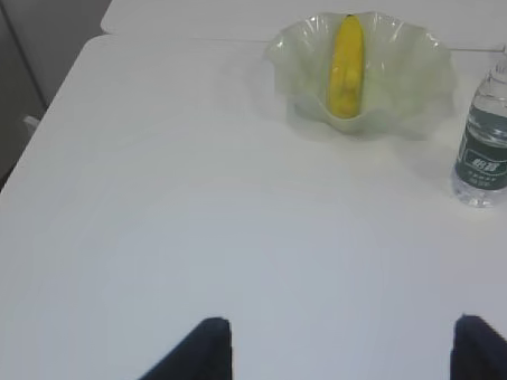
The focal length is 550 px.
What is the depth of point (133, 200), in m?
0.54
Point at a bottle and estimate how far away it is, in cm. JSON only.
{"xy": [505, 110], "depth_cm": 47.0}
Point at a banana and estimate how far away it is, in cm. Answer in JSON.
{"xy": [348, 54], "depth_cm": 65.8}
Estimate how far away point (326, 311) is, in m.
0.46
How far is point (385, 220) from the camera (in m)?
0.54
